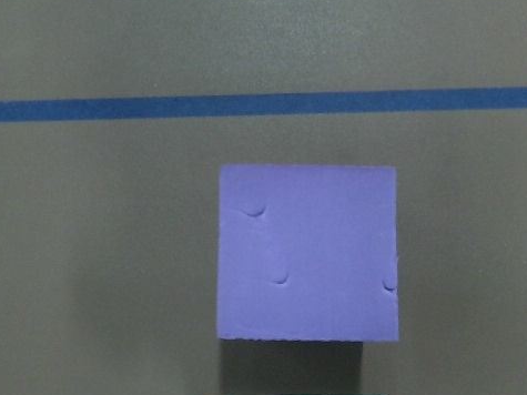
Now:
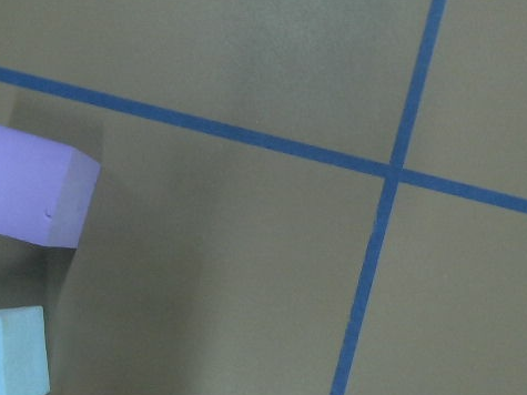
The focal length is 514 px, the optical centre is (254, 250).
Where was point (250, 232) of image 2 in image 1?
out of view
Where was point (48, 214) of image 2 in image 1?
[389, 286]
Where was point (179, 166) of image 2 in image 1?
[473, 167]
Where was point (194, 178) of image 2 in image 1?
[501, 177]
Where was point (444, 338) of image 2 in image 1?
out of view
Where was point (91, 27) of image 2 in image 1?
[289, 7]
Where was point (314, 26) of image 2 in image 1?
out of view
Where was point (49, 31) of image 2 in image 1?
[232, 29]
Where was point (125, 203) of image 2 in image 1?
[413, 241]
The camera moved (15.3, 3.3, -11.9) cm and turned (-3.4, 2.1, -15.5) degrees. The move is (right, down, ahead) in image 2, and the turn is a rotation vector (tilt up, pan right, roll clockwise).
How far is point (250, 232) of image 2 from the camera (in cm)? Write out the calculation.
In image 1: out of view, so can't triangulate
Depth by eye: about 35.8 cm
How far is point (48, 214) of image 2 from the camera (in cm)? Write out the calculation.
In image 1: (389, 286)
Lens distortion: small
Without the rotation = (389, 286) rotated by (3.4, -2.1, 15.5) degrees = (359, 287)
Disparity in x = 359 - 48 = 311 px
Pixels from centre = 359 - 254 = 105 px
Depth = (focal length * move right - pixels from centre * move ahead) / disparity = (514 * 15.3 - 105 * (-11.9)) / 311 = (7864.2 - (-1249.5)) / 311 = 9113.7 / 311 = 29.3 cm
